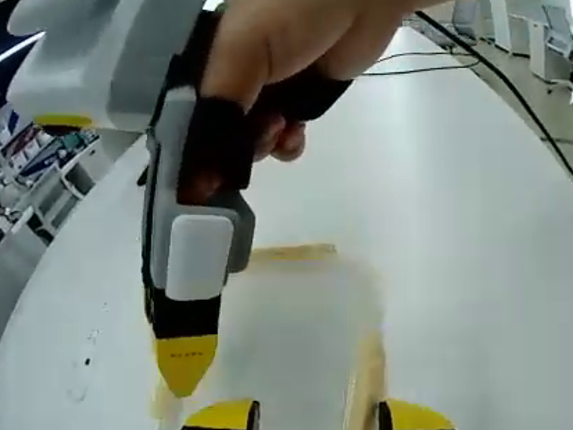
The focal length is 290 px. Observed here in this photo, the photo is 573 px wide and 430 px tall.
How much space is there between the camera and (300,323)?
224mm

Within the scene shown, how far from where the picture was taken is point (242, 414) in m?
0.08

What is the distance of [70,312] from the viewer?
1.241 feet

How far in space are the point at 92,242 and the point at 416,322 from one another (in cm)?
61.5

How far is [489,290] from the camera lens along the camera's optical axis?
18.1cm

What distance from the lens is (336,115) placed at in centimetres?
50.7

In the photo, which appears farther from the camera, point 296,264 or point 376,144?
point 376,144

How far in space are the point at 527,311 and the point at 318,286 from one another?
0.18m

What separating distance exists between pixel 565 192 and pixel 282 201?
34.0 centimetres

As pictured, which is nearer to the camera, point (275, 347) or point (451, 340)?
point (451, 340)

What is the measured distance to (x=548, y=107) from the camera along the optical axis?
173.2cm

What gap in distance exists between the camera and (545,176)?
242mm

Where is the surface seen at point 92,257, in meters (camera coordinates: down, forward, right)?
(0.062, 0.478, -0.380)

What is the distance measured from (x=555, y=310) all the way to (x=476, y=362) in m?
0.08

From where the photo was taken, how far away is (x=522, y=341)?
0.14 m

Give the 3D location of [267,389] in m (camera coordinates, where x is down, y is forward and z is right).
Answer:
(0.127, 0.190, -0.017)

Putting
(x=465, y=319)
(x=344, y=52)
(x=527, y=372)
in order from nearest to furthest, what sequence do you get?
1. (x=344, y=52)
2. (x=527, y=372)
3. (x=465, y=319)

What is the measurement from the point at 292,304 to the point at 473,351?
0.15m

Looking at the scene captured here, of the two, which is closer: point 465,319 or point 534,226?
point 465,319

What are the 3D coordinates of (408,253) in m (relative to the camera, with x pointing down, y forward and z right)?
(0.031, 0.237, 0.105)

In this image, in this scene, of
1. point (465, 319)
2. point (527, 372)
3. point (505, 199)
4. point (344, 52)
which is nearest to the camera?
point (344, 52)

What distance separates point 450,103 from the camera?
0.43 metres

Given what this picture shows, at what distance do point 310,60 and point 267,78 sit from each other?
1.6 centimetres
